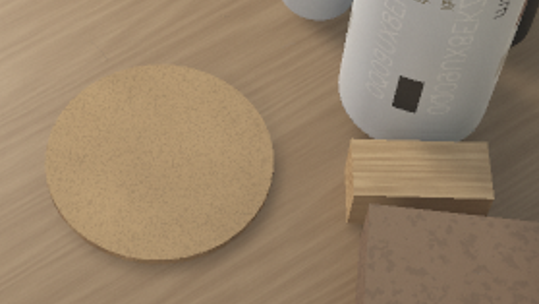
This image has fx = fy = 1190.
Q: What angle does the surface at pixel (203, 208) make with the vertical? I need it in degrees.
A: 90 deg
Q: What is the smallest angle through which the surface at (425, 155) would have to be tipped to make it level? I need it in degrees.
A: 0 deg
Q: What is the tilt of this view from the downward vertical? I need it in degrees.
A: 32 deg
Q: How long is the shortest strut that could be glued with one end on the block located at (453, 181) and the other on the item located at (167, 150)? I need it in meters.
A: 0.031 m
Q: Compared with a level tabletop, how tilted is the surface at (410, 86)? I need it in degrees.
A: 90 deg
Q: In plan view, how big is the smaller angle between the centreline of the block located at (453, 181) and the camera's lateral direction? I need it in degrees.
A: 0 deg
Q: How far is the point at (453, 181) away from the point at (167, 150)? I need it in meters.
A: 0.121 m
